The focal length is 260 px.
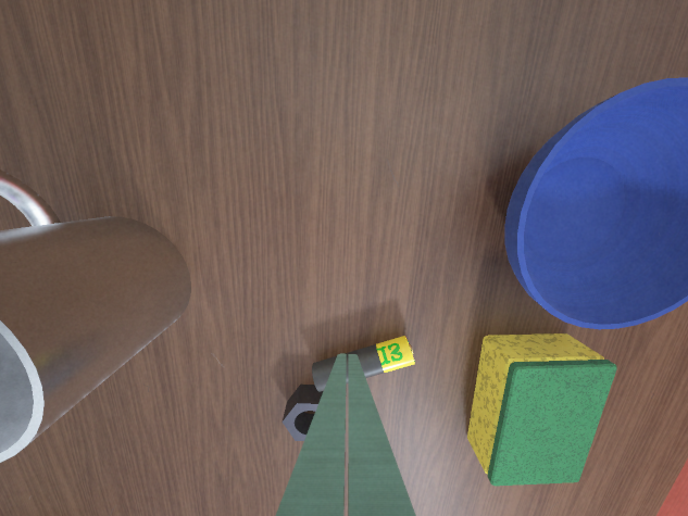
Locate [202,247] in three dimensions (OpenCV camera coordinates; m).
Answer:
(-0.085, -0.006, 0.154)

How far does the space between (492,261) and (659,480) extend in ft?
0.890

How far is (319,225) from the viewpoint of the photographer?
15.3 centimetres

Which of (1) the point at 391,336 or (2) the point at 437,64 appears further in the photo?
(1) the point at 391,336

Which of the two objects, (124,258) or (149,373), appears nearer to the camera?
(124,258)

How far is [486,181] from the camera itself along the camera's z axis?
14.8 cm

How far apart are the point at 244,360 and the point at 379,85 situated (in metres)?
0.188

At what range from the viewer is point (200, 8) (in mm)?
123

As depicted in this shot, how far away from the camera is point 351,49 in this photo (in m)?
0.129

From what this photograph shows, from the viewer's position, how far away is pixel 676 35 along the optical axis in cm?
13.1

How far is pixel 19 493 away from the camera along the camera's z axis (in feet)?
0.668

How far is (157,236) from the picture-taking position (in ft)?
0.481

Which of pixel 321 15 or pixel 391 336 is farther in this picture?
pixel 391 336

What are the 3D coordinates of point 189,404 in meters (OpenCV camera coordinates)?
(-0.111, 0.106, 0.185)

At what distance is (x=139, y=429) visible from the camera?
19.0cm

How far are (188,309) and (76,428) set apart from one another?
0.134m

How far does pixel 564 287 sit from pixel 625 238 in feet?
0.153
